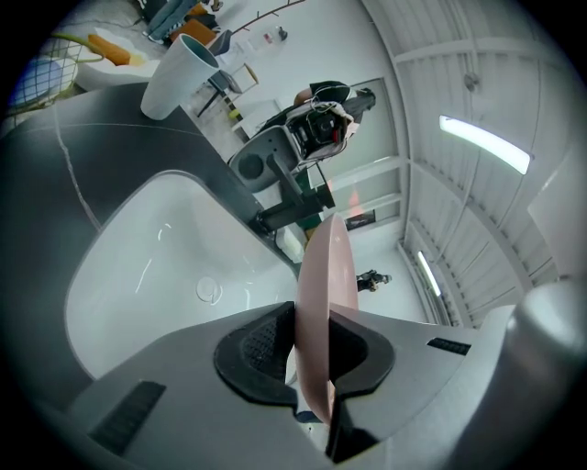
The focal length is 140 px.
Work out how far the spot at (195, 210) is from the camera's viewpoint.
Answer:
roughly 189 mm
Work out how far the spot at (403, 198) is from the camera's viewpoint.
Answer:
roughly 3085 mm
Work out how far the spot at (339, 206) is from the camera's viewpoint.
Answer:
roughly 3343 mm
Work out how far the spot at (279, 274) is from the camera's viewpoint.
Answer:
roughly 373 mm
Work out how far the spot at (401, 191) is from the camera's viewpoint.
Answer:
roughly 2967 mm
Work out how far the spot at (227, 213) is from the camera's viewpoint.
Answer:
roughly 247 mm
